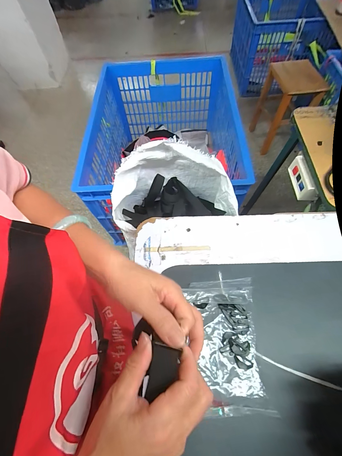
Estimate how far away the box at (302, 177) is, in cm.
55.1
